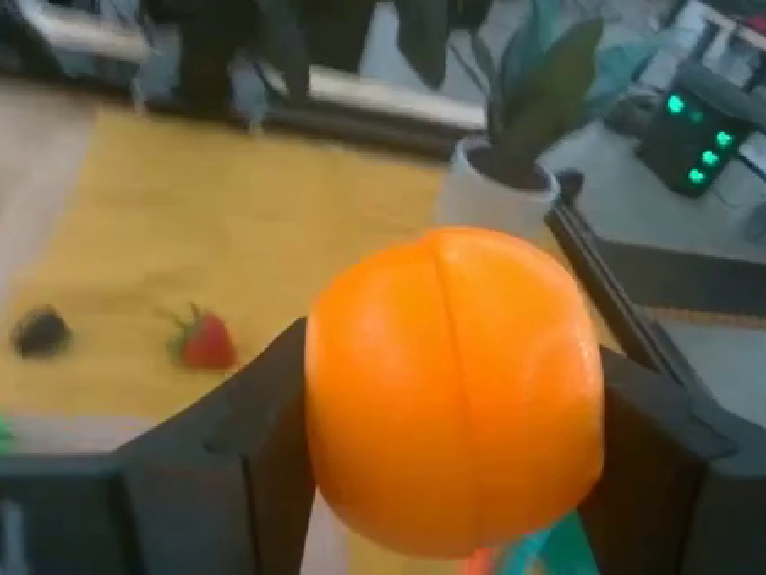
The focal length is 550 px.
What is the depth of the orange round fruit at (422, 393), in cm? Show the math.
Real span ≈ 4.3 cm
Opposite edges: (306, 393), (602, 393)
Span in pixels = 602 − 306 = 296 px
Distance from the camera = focal length × real span / span in pixels = 550 × 4.3 / 296 = 8.0 cm
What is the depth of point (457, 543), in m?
0.078
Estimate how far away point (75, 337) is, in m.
0.317
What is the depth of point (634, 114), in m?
3.752
